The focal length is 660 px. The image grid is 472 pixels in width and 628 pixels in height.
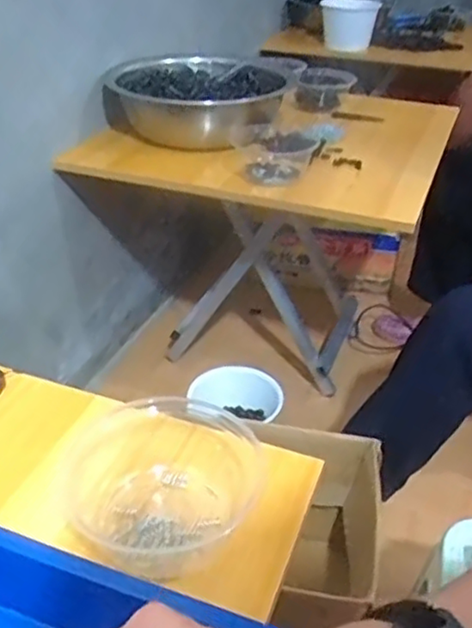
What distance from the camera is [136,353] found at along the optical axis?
60.89 inches

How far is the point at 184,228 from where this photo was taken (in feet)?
5.43

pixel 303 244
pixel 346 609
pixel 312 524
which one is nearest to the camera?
pixel 346 609

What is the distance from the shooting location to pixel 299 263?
1747 mm

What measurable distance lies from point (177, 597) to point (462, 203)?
1059mm

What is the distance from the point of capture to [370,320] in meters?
1.64

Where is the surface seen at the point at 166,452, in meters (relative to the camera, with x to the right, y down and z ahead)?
(-0.054, 0.107, 0.515)

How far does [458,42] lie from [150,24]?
988 millimetres

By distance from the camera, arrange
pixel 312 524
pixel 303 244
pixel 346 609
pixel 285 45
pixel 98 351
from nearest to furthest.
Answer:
pixel 346 609
pixel 312 524
pixel 98 351
pixel 303 244
pixel 285 45

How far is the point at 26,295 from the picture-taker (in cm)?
115.0

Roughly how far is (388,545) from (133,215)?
96.5cm

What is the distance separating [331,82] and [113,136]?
0.47 meters

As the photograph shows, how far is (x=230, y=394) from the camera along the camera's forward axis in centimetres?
126.7

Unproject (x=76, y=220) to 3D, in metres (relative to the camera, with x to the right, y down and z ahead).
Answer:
(-0.299, -0.175, 1.225)

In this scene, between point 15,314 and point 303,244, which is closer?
point 15,314

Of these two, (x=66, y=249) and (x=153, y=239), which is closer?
(x=66, y=249)

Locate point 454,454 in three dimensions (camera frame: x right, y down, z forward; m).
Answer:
(0.409, 0.262, 1.248)

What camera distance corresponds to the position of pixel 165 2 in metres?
1.52

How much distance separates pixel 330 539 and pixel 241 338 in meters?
0.52

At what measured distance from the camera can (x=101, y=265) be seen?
136.7 centimetres

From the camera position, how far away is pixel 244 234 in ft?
4.30

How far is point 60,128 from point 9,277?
10.78 inches
